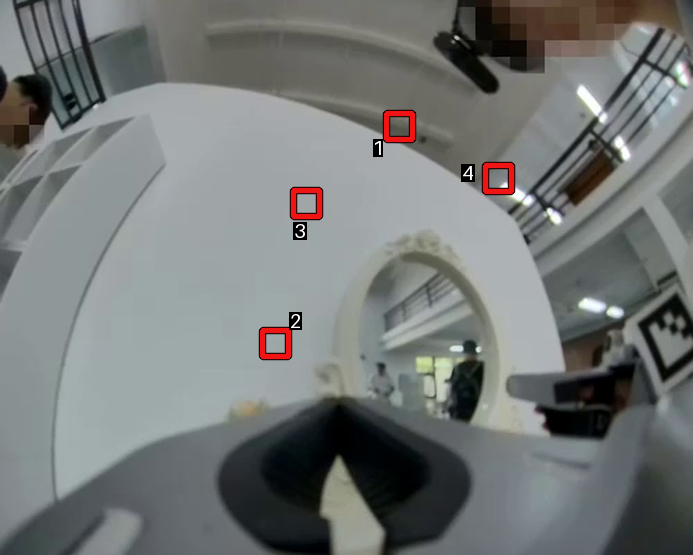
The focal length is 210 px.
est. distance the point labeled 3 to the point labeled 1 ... 4.77 metres
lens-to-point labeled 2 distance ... 0.44 metres
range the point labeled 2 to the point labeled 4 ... 6.23 metres
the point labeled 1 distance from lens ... 4.08 metres
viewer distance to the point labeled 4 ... 4.43 metres
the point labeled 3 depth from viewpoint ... 0.69 metres
